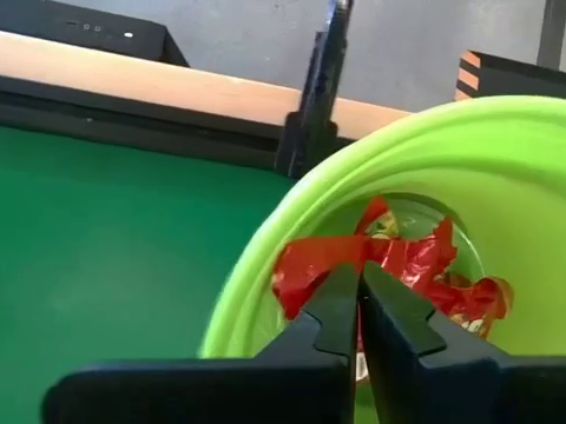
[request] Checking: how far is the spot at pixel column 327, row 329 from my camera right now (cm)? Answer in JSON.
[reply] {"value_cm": 6.5}
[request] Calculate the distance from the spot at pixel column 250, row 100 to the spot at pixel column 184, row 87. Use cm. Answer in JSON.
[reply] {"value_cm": 3.2}
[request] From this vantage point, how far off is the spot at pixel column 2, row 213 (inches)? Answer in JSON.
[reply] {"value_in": 7.8}
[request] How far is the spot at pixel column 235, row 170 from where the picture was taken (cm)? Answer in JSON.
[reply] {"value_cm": 19.7}
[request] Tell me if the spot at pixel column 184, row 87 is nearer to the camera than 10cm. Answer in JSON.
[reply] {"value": false}
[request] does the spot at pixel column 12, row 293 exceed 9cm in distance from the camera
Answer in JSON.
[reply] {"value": true}
